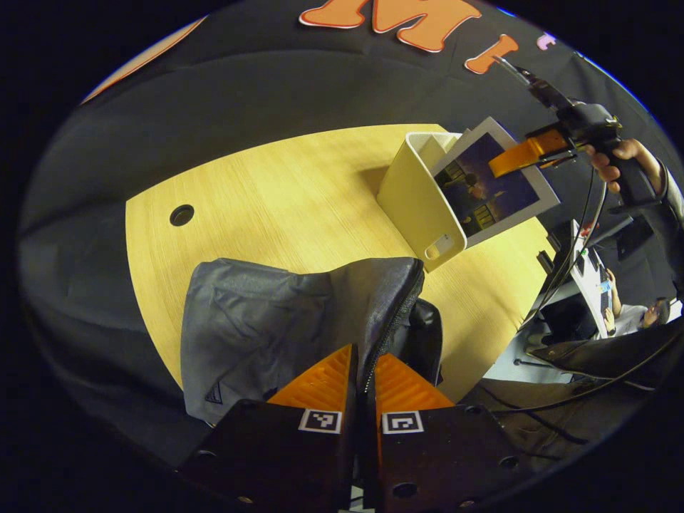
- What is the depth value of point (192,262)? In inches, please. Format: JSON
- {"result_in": 13.5}
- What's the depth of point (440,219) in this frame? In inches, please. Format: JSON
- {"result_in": 13.5}
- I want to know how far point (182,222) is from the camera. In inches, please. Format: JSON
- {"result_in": 14.7}
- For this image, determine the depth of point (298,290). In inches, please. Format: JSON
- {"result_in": 12.9}
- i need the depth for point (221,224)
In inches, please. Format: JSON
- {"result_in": 15.3}
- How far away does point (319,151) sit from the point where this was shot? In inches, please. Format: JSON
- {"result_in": 20.7}
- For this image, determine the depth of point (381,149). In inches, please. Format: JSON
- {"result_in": 22.8}
